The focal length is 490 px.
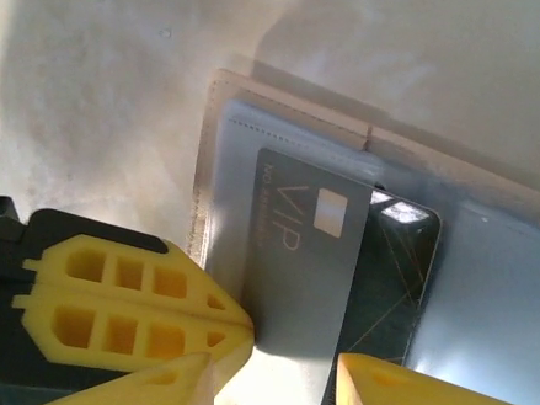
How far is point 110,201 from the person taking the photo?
223 millimetres

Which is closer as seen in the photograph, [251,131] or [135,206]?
[251,131]

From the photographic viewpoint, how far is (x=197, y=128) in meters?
0.17

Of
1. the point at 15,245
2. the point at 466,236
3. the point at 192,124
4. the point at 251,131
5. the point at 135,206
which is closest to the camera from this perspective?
the point at 466,236

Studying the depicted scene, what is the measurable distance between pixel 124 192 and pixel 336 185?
117 mm

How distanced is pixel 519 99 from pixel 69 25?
0.20m

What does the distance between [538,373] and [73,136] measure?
8.59 inches

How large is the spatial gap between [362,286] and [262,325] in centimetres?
4.4

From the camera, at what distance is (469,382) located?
0.11 metres

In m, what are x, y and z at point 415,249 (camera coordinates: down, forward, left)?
(0.011, 0.113, -0.034)

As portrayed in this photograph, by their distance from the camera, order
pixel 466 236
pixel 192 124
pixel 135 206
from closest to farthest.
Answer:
pixel 466 236, pixel 192 124, pixel 135 206

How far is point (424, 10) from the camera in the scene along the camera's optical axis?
11.1 cm

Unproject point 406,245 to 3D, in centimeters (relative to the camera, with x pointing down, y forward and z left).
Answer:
(1.0, 11.4, -3.2)

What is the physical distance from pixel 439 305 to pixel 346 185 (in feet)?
0.12

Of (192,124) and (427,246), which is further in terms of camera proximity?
(192,124)

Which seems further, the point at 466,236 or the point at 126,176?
the point at 126,176

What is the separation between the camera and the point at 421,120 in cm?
11.5

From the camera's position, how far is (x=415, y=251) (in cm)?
11.3

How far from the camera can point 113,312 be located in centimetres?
12.7

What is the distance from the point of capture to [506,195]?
10.4 cm

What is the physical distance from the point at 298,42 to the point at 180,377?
9.7 centimetres

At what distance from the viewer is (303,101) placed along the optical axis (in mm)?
139

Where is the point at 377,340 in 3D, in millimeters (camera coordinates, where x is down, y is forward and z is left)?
(35, 124, -27)
